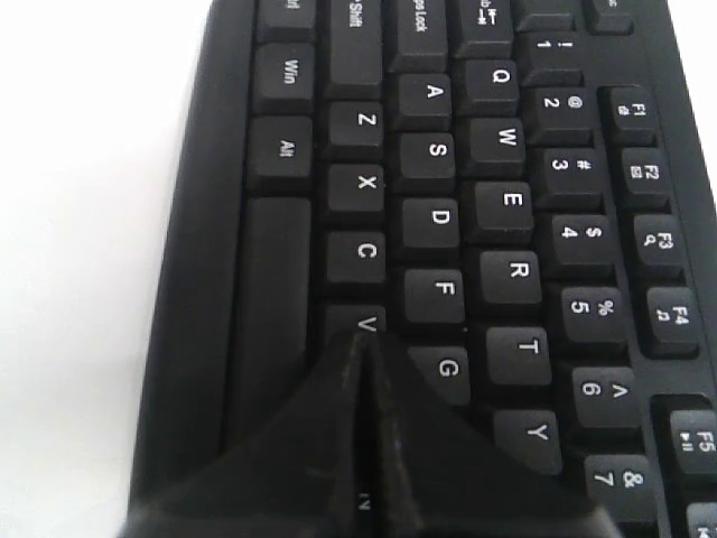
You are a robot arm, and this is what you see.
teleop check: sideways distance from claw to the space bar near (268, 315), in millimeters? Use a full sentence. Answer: The left-right offset of the space bar near (268, 315) with respect to the end effector is 23 mm left.
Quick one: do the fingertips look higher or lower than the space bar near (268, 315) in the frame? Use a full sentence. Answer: The fingertips are lower in the frame.
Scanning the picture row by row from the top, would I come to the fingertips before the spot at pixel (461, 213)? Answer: No.
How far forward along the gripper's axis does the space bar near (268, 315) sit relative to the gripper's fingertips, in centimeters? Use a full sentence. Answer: In the pointing direction, the distance still to close between the jaws and the space bar near (268, 315) is 1.7 cm.
